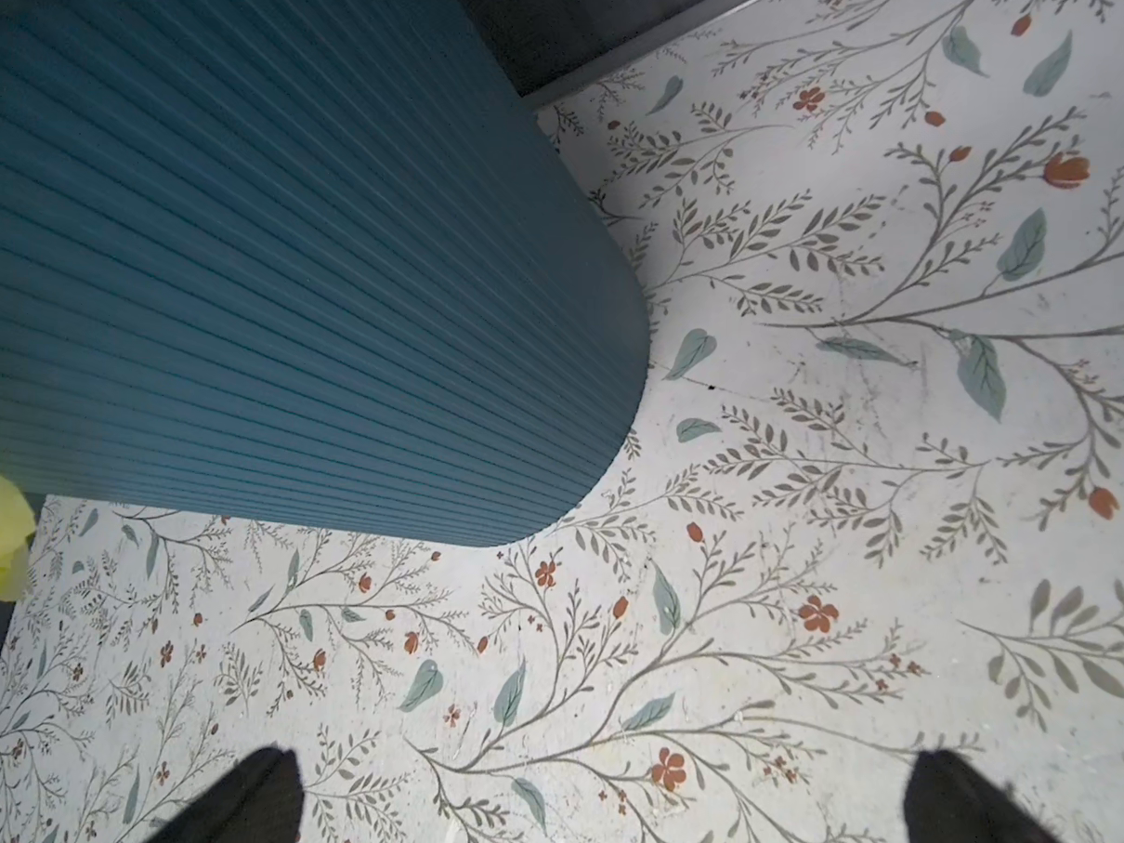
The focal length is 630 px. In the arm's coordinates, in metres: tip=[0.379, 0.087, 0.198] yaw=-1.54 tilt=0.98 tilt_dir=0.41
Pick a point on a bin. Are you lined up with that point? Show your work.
Bin: pixel (207, 252)
Where the gripper would land if lowered straight down: (826, 741)
Offset right in the picture ~ -0.081 m
Offset up in the picture ~ 0.100 m
Picture right, in the arm's axes = (cos(yaw), sin(yaw)) = (cos(-1.54), sin(-1.54)) = (0.031, -1.000)
Picture up, in the arm's axes = (-sin(yaw), cos(yaw)) = (1.000, 0.031)
Move = offset right * picture right + offset up * picture up = -0.081 * (0.031, -1.000) + 0.100 * (1.000, 0.031) = (0.097, 0.084) m
New position = tip + move = (0.379, 0.087) + (0.097, 0.084) = (0.476, 0.171) m
Length of the move = sqrt(0.097**2 + 0.084**2) = 0.128 m
Lined up (within 0.02 m)? 0.128 >= 0.02, so no
